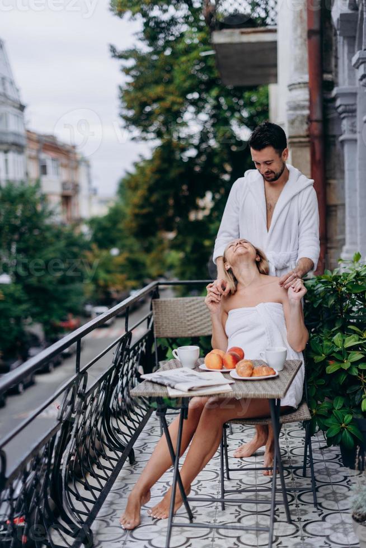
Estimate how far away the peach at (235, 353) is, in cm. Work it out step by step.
Edge pixels: (229, 348), (244, 358)
Actual size ≈ 8.6 cm
Apparent size = √((244 - 229)² + (358 - 348)²) = 18 px
Focal length ≈ 620 px
Distance from the camera = focal length · actual size / apparent size = 620 · 8.6 / 18 = 296.2 cm
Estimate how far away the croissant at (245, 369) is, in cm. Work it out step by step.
Edge pixels: (235, 368), (253, 368)
Actual size ≈ 8.3 cm
Apparent size = 253 - 235 = 18 px
Distance from the camera = focal length · actual size / apparent size = 620 · 8.3 / 18 = 285.9 cm
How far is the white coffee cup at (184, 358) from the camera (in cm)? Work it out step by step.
Edge pixels: (172, 354), (199, 354)
Actual size ≈ 13.5 cm
Apparent size = 199 - 172 = 27 px
Distance from the camera = focal length · actual size / apparent size = 620 · 13.5 / 27 = 310.0 cm
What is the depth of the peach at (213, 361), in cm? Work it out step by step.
Edge pixels: (213, 351), (213, 370)
Actual size ≈ 9.2 cm
Apparent size = 370 - 351 = 19 px
Distance from the camera = focal length · actual size / apparent size = 620 · 9.2 / 19 = 300.2 cm
